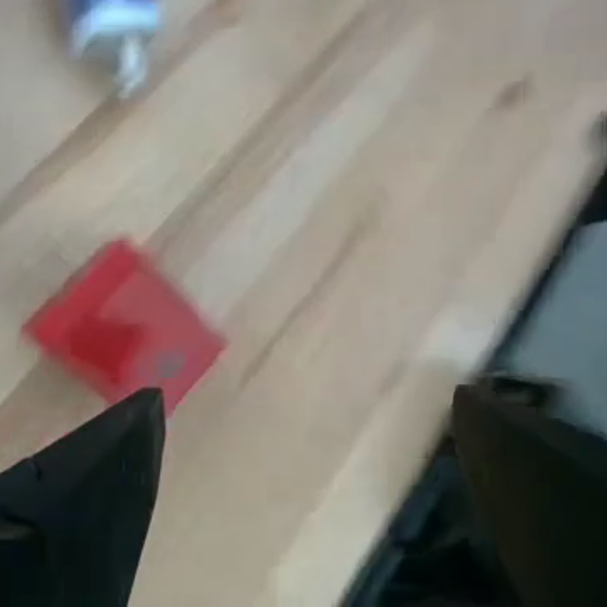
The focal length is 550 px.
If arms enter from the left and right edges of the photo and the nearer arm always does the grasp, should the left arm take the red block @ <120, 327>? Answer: Yes
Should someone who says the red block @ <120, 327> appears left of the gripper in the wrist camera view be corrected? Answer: No
